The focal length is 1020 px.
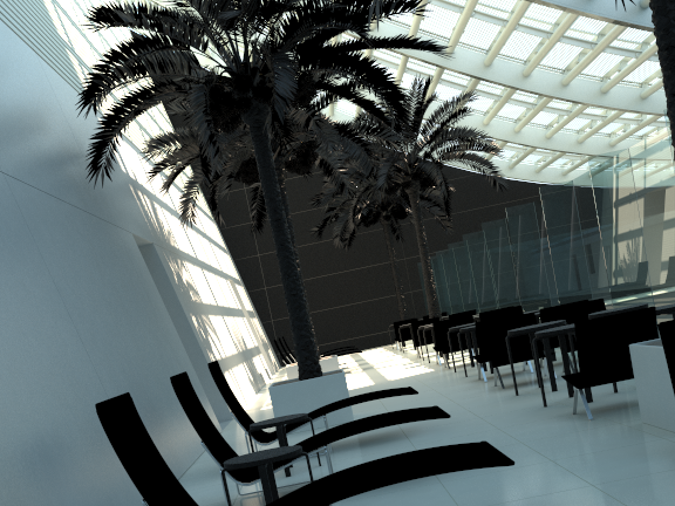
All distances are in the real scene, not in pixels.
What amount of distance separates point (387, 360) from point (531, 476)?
795 inches

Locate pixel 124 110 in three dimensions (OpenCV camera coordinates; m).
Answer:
(-2.71, -1.77, 13.42)

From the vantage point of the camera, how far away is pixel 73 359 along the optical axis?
8619 millimetres

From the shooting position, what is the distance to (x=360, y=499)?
7.32 m

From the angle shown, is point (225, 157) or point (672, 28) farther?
point (225, 157)

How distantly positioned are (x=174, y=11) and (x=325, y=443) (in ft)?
28.7

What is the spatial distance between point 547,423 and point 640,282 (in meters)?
4.34

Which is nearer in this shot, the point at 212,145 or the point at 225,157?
the point at 212,145

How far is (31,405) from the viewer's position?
271 inches

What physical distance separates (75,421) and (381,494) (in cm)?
245

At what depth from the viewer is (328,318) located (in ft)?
125

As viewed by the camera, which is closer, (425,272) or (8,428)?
(8,428)

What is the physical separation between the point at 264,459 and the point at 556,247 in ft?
33.4

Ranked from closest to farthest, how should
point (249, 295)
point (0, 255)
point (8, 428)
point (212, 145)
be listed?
point (8, 428) → point (0, 255) → point (212, 145) → point (249, 295)

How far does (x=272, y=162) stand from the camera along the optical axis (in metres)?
13.8

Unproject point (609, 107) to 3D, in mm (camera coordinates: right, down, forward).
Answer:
(6517, -3380, 26032)

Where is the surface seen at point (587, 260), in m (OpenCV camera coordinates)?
(3.77, 0.15, 15.92)

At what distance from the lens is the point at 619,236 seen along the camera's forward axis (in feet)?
43.2

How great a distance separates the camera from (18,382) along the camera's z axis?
686 centimetres

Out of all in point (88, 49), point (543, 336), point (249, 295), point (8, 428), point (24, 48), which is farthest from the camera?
point (249, 295)

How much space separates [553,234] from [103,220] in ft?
22.3

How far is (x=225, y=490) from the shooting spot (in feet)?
22.6

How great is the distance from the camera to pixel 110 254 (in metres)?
12.9
